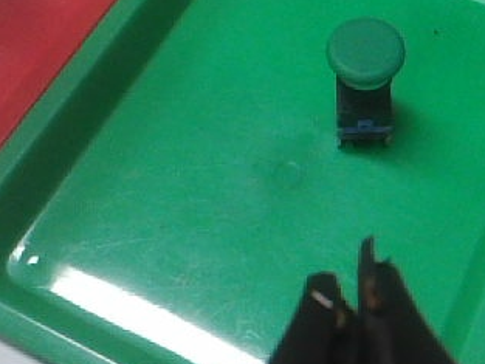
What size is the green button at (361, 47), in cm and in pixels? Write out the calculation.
Actual size: about 3.7 cm
Endpoints: (339, 25), (391, 77)
Size in pixels = sqrt((391 - 339)^2 + (77 - 25)^2) = 74 px
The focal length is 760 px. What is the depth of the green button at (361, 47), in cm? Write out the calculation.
Depth = focal length * actual size / size in pixels = 760 * 3.7 / 74 = 38.0 cm
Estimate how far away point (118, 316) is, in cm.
37.5
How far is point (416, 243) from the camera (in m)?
0.398
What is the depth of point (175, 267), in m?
0.388
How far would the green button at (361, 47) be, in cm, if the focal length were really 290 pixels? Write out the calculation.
Depth = focal length * actual size / size in pixels = 290 * 3.7 / 74 = 14.5 cm
